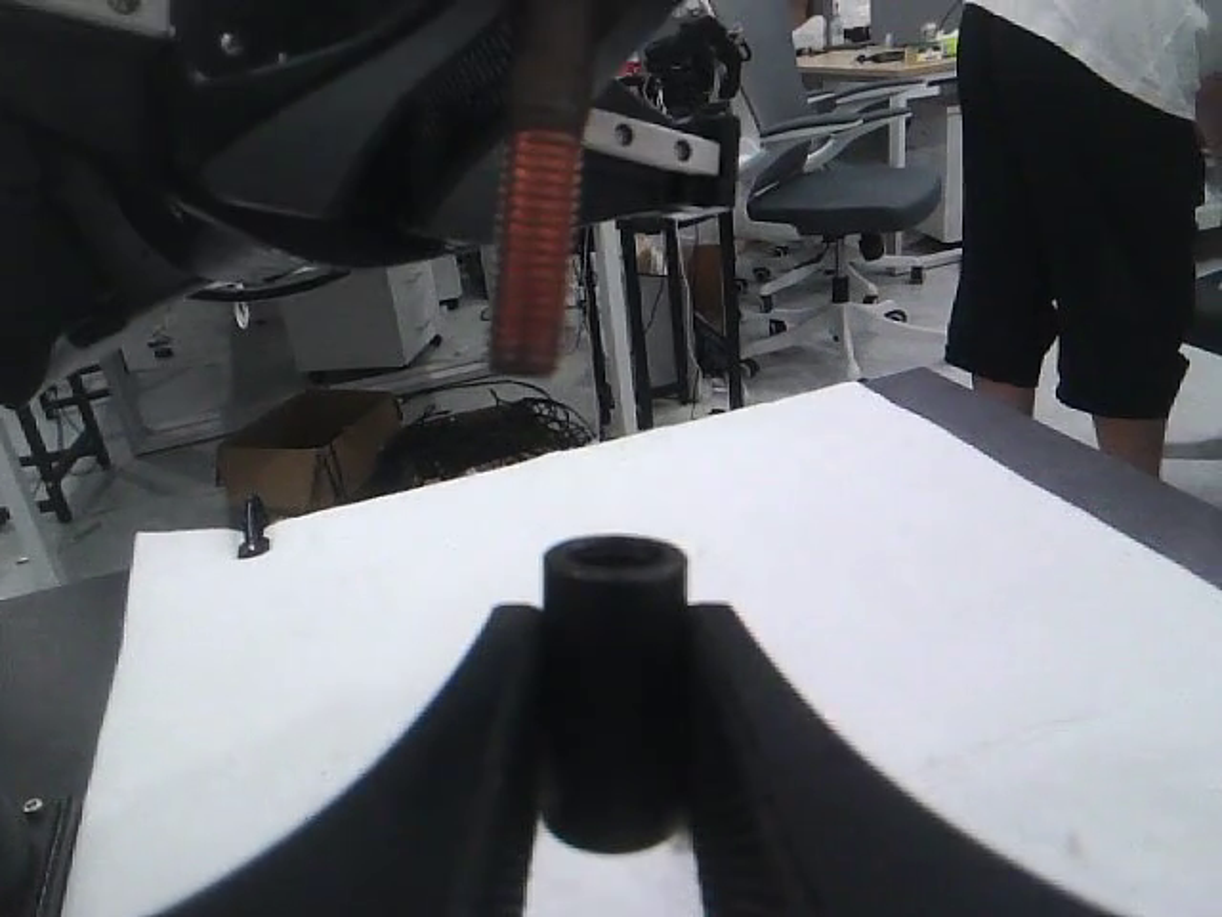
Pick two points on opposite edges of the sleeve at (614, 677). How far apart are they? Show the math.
True span ≈ 3.6 cm
Opposite edges: (614, 535), (614, 853)
Span in the image = 853 − 535 = 318 px
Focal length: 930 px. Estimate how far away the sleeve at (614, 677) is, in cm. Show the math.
Depth = focal length × true span ÷ span in the image = 930 × 3.6 ÷ 318 = 10.5 cm
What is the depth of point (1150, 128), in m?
1.283
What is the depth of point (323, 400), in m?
2.269
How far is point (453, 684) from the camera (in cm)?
9.4
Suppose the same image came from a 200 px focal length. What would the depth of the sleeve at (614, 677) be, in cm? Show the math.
Depth = focal length × true span ÷ span in the image = 200 × 3.6 ÷ 318 = 2.3 cm
